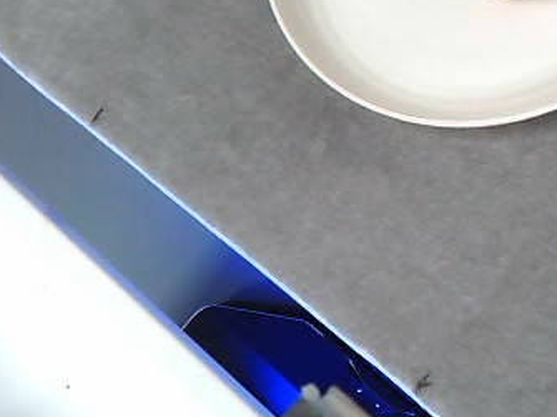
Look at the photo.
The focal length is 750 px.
Q1. How far off is the plate at 443,24 from whoever took this picture (millimeters)? Answer in a sentence.
A1. The plate at 443,24 sits about 363 mm away.

Q2. How far back from the lens is point 220,201 (millimeters)? Answer in a sentence.
A2. I'd estimate 379 mm.

Q3. what depth is point 449,397 at
[millimeters] Tell me briefly.
A3. Estimated at 320 mm.

Q4. How far does point 301,216 lie from the point of view of this shot (millimeters)? Tell me briefly.
A4. About 363 mm.

Q5. Depth to point 444,29, please. [millimeters] Tell me briefly.
A5. Close to 362 mm.

Q6. For this image, determine the depth of point 381,225. [millimeters] Answer in a sentence.
A6. The camera is 350 mm from point 381,225.

Q7. Checking: how far is point 157,329 from my camera right now (millimeters)? Tell me briefly.
A7. Close to 384 mm.

Q8. point 474,274 further than 100 mm from cam
Answer yes or no.
A8. Yes

